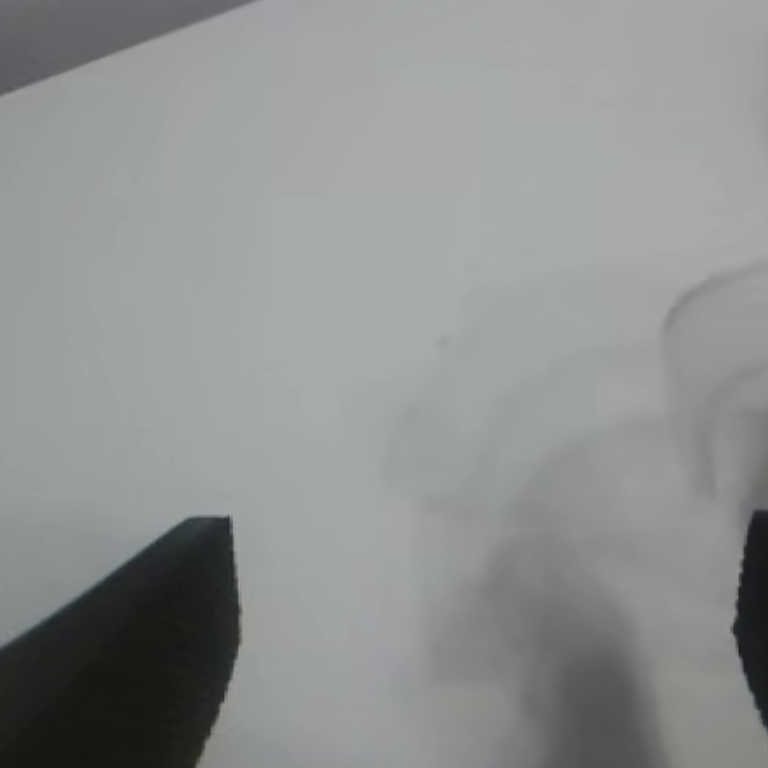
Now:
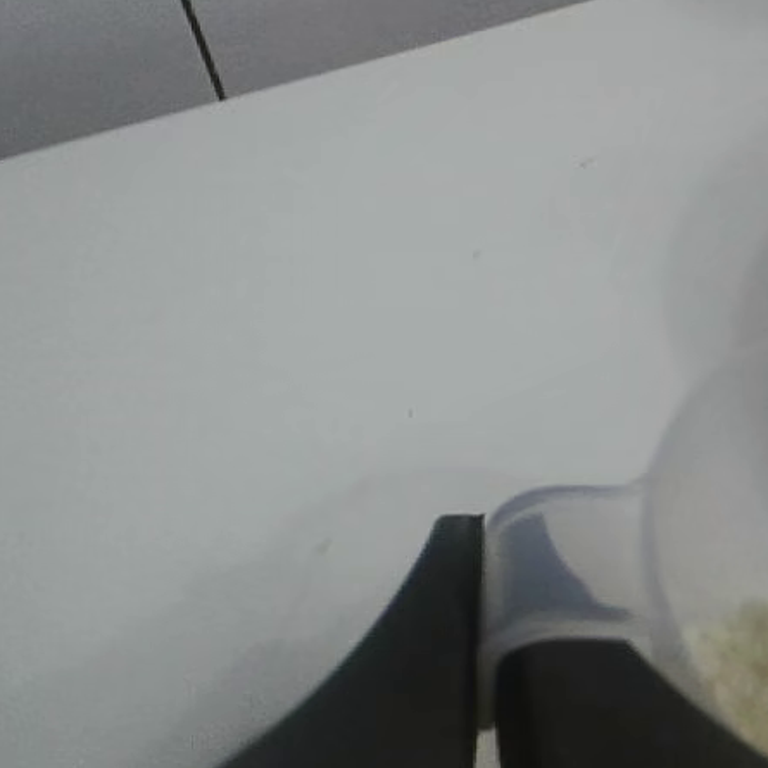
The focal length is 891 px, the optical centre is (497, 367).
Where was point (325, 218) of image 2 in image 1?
[429, 65]
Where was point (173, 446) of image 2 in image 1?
[308, 271]
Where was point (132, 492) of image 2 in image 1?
[275, 311]
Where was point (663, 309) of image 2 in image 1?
[764, 119]
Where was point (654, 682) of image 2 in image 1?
on the gripper
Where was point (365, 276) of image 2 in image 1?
[470, 114]
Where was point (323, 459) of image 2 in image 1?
[443, 274]
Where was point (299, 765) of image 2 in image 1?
on the gripper
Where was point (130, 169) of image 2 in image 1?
[243, 38]
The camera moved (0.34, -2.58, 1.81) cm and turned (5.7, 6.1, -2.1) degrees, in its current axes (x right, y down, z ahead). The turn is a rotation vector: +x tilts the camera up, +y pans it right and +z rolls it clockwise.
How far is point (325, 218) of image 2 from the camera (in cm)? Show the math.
Same point in image 1: (429, 65)
Lens distortion: small
With the camera's turn undone = (429, 65) rotated by (-5.7, -6.1, 2.1) degrees = (345, 154)
Disparity in y = 154 − 218 = -64 px
Pixels from centre = 154 − 367 = -213 px
Depth = (focal length × move down − pixels from centre × move ahead) ÷ disparity = (891 × (-2.58) − (-213) × 1.81) ÷ (-64) = (-2298.78 − (-385.53)) ÷ (-64) = -1913.25 ÷ (-64) = 29.9 cm
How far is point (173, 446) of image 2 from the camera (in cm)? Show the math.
Same point in image 1: (308, 271)
Lens distortion: small
With the camera's turn undone = (308, 271) rotated by (-5.7, -6.1, 2.1) degrees = (210, 350)
Disparity in y = 350 − 446 = -96 px
Pixels from centre = 350 − 367 = -17 px
Depth = (focal length × move down − pixels from centre × move ahead) ÷ disparity = (891 × (-2.58) − (-17) × 1.81) ÷ (-96) = (-2298.78 − (-30.77)) ÷ (-96) = -2268.01 ÷ (-96) = 23.6 cm
